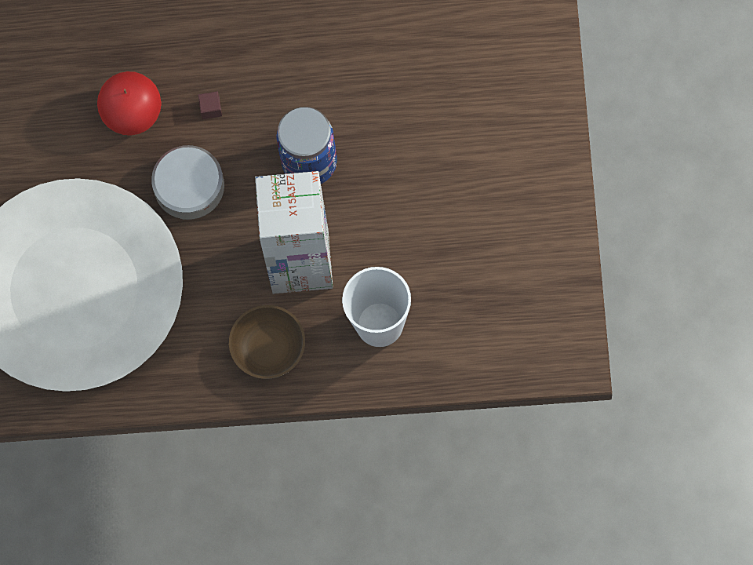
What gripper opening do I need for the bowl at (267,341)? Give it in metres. Something like 0.1 m.
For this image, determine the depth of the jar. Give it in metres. The camera is 3.5 m from the jar.
